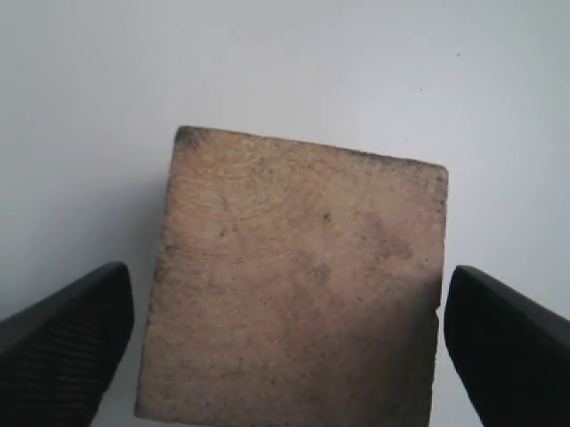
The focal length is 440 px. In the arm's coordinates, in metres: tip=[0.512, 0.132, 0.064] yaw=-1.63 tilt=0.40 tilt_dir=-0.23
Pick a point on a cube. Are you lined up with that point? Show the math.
Cube: at (298, 280)
Going straight down, the gripper lands at: (290, 318)
Error right in the picture ≈ 0.000 m
Error up in the picture ≈ 0.013 m
Picture right, in the arm's axes = (cos(yaw), sin(yaw)) = (cos(-1.63), sin(-1.63)) = (-0.059, -0.998)
Picture up, in the arm's axes = (-sin(yaw), cos(yaw)) = (0.998, -0.059)
Move = error right * picture right + error up * picture up = 0.000 * (-0.059, -0.998) + 0.013 * (0.998, -0.059) = (0.013, -0.001) m
Goal = tip + move = (0.512, 0.132) + (0.013, -0.001) = (0.525, 0.131) m
Length of the move = sqrt(0.013^2 + (-0.001)^2) = 0.013 m
Lined up (within 0.02 m)? 0.013 < 0.02, so yes
